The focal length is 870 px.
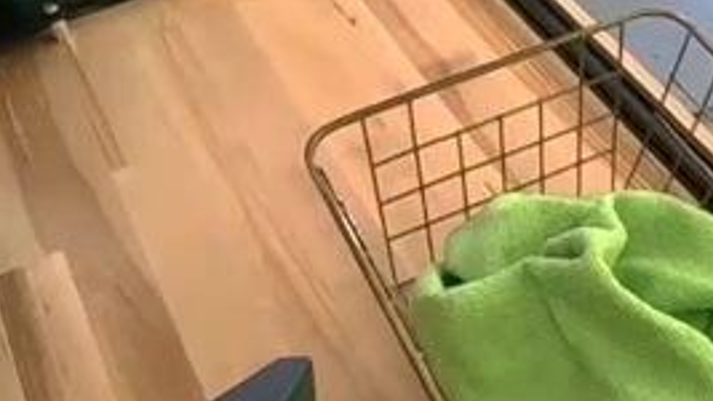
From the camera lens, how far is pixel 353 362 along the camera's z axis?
1.608 ft

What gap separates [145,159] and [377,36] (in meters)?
0.195

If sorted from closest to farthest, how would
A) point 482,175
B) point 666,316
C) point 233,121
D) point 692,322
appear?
point 666,316, point 692,322, point 482,175, point 233,121

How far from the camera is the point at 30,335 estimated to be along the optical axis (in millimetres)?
528

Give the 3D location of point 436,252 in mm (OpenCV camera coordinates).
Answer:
(50, 32, 532)

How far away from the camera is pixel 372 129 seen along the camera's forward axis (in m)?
0.604

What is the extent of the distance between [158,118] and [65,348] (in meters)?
0.186

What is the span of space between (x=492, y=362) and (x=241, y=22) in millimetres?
409

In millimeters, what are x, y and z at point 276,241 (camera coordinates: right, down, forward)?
(-48, 26, 551)

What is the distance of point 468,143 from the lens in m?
0.585

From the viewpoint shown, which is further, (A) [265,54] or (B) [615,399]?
(A) [265,54]

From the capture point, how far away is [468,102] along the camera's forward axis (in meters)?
0.610

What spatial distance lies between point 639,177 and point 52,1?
460mm

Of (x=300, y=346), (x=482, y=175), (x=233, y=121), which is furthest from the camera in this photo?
(x=233, y=121)

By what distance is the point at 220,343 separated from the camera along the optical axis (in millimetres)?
509

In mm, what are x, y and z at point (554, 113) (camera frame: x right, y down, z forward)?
(138, -60, 595)

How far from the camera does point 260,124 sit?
2.036 ft

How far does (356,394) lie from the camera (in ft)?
1.562

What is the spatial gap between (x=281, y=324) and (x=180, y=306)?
0.064 m

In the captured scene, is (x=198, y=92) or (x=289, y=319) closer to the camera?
(x=289, y=319)

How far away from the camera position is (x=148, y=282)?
1.781ft

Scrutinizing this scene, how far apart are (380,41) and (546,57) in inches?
4.94

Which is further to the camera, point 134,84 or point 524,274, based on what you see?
point 134,84
